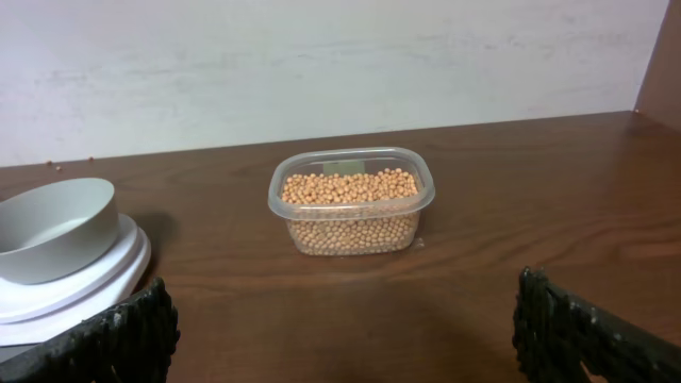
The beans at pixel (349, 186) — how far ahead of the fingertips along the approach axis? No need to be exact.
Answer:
26 centimeters
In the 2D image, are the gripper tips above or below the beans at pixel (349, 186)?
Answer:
below
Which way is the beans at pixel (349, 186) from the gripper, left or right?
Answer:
right
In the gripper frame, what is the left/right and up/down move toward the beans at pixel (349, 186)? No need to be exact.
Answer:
1 centimeter to the right, then 8 centimeters down
